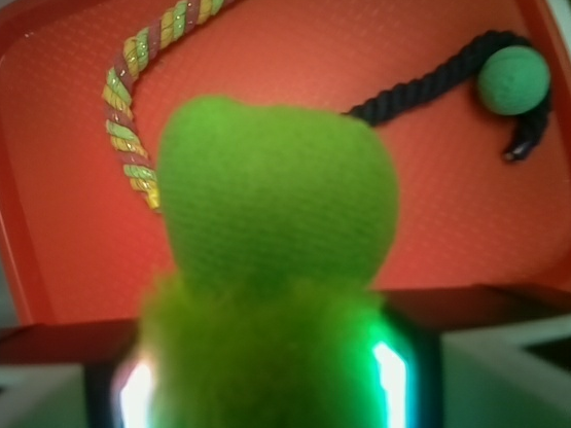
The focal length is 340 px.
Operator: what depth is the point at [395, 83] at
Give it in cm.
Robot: 22.5 cm
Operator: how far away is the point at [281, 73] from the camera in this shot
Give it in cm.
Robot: 22.3 cm
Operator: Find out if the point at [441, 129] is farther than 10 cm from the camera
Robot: Yes
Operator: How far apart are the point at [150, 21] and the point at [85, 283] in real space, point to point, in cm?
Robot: 18.6 cm
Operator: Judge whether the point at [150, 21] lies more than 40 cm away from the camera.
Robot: No
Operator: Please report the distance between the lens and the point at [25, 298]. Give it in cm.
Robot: 20.7 cm
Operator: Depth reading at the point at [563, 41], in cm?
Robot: 22.2 cm
